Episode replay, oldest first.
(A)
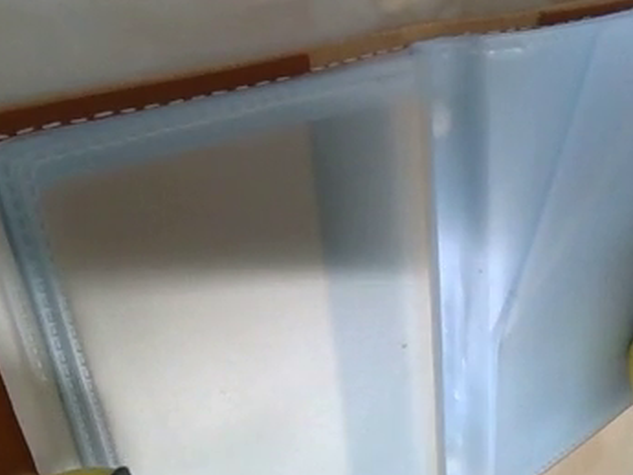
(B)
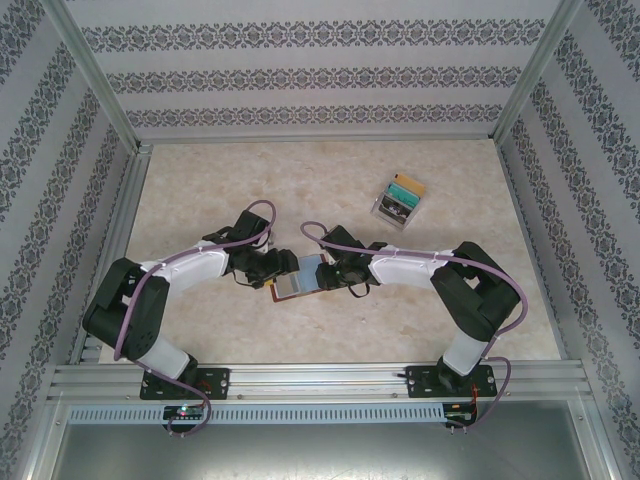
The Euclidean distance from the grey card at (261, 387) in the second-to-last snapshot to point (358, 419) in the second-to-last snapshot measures 2 cm.
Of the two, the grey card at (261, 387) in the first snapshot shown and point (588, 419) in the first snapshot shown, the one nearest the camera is the grey card at (261, 387) in the first snapshot shown.
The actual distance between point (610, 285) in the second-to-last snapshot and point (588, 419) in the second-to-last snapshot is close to 3 cm.
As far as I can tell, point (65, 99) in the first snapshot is 9 cm from the camera.
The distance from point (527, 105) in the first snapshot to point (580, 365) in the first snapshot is 6 cm.
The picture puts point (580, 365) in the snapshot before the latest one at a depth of 15 cm.
